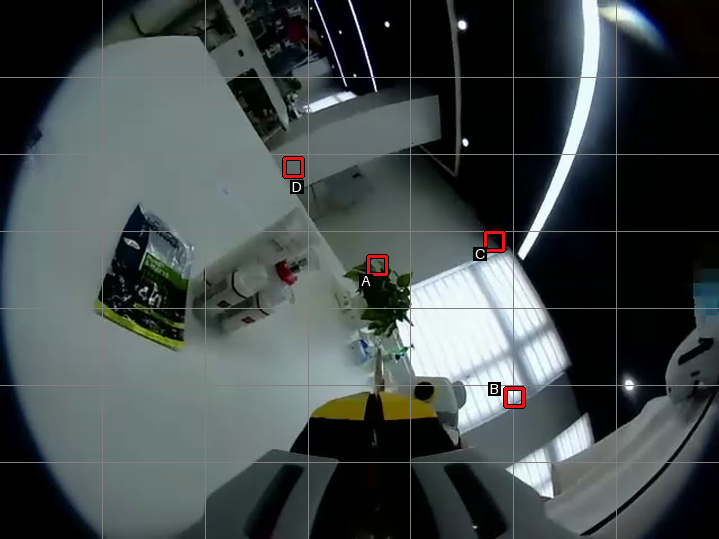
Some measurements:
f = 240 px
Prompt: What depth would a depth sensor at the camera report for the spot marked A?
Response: Roughly 2.84 m.

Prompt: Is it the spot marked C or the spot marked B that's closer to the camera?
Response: The spot marked B.

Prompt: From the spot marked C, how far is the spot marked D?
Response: Roughly 2.64 m.

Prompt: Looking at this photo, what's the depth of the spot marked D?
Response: Roughly 2.49 m.

